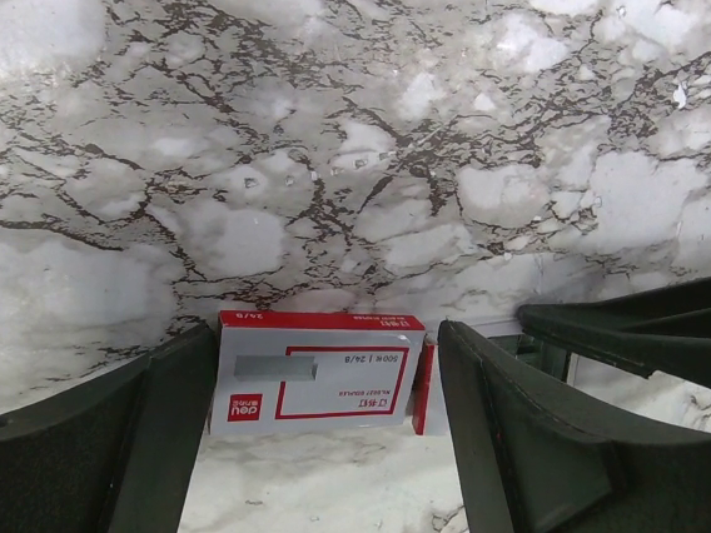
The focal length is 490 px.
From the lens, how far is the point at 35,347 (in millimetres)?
134

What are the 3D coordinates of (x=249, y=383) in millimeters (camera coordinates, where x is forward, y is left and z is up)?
(150, 33, -36)

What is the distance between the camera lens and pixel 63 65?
0.115m

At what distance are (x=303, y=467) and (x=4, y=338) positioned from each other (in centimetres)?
10.7

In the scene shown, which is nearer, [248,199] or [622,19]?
[248,199]

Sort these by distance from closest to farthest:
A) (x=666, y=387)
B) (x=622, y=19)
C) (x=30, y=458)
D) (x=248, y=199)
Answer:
(x=30, y=458) → (x=248, y=199) → (x=622, y=19) → (x=666, y=387)

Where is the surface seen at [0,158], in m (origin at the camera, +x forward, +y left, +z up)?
(0.117, 0.086, 0.026)

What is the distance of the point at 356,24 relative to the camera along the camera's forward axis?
0.447 feet

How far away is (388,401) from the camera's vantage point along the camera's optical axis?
0.558 feet

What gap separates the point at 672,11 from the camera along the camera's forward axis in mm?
174

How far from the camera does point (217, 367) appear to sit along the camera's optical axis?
14.6cm

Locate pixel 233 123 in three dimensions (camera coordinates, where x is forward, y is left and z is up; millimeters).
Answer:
(133, 33, 39)

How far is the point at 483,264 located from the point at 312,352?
0.072m

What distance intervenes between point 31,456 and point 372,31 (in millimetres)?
128

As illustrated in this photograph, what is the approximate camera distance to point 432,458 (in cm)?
20.6

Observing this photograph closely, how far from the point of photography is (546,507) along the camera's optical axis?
7.2 cm

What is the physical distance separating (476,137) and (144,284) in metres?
0.113

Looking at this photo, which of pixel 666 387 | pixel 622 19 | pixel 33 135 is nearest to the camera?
pixel 33 135

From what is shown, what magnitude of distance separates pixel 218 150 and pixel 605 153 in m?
0.141

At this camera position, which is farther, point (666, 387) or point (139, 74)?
point (666, 387)

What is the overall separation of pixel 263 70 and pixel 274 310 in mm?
71

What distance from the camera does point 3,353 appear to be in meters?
0.131

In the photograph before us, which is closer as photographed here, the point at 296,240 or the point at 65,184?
the point at 65,184
